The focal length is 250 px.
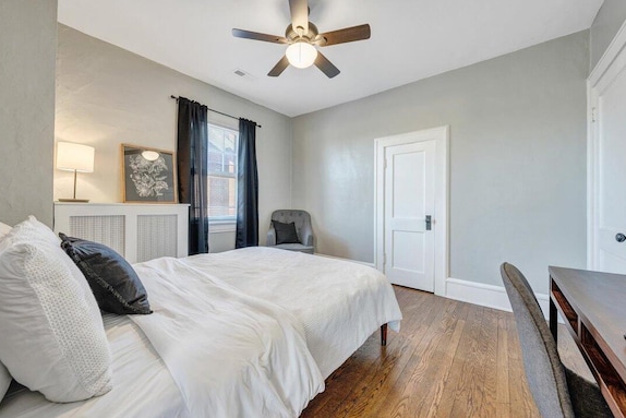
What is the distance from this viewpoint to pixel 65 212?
79.8 inches

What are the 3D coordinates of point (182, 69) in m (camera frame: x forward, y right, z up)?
(2.97, -1.58, 1.69)

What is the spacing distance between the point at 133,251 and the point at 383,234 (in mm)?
3046

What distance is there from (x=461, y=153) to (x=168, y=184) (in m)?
3.50

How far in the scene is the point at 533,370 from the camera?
2.60ft

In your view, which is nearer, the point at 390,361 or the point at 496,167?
the point at 390,361

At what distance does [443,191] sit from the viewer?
3.15 metres

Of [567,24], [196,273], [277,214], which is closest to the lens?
[196,273]

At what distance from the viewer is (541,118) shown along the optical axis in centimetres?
261

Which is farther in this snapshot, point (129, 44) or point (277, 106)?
point (277, 106)

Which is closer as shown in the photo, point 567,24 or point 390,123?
point 567,24

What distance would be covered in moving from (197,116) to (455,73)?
10.5ft

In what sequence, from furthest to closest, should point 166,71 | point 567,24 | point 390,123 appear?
point 390,123 → point 166,71 → point 567,24

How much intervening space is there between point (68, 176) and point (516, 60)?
4614 millimetres

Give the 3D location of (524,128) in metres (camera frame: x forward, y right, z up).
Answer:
(2.70, 2.17, 0.84)

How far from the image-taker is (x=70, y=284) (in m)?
0.74

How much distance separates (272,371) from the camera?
1.01m

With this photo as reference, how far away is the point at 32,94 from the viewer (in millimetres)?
1451

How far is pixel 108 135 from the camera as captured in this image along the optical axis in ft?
8.25

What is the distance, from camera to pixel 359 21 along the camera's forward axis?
2.22 metres

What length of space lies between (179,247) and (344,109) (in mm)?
3099

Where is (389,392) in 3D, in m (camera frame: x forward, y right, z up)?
(1.56, 0.46, -1.10)

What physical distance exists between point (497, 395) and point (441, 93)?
303cm
